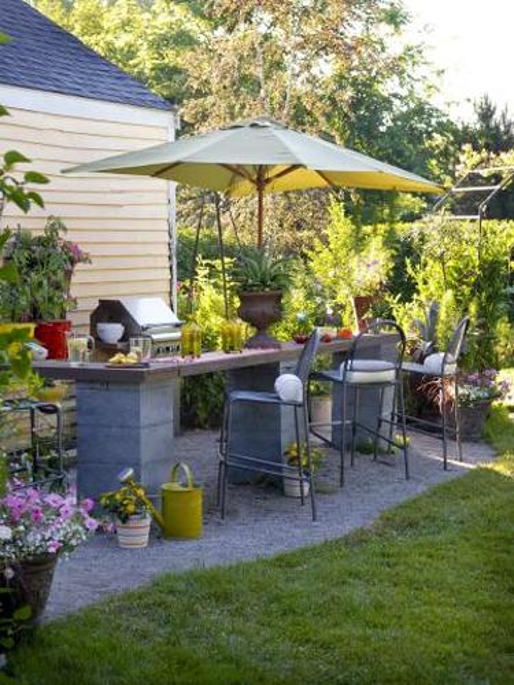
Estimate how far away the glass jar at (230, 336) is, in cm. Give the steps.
Edge pixels: (231, 320), (231, 352)
Real size ≈ 18.8 cm
Apparent size = 352 - 320 = 32 px
Focal length ≈ 1130 px
Depth = focal length * real size / apparent size = 1130 * 18.8 / 32 = 663.9 cm
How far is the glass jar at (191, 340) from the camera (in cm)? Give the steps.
Edge pixels: (192, 322), (191, 357)
Real size ≈ 19.4 cm
Apparent size = sqrt((192 - 191)^2 + (357 - 322)^2) = 35 px
Depth = focal length * real size / apparent size = 1130 * 19.4 / 35 = 626.3 cm
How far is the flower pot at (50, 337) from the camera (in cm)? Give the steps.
Edge pixels: (55, 320), (55, 360)
Real size ≈ 25.1 cm
Apparent size = 360 - 320 = 40 px
Depth = focal length * real size / apparent size = 1130 * 25.1 / 40 = 709.1 cm
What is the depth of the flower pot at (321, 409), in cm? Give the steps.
Edge pixels: (320, 395), (320, 424)
Real size ≈ 23.4 cm
Apparent size = 424 - 395 = 29 px
Depth = focal length * real size / apparent size = 1130 * 23.4 / 29 = 911.8 cm
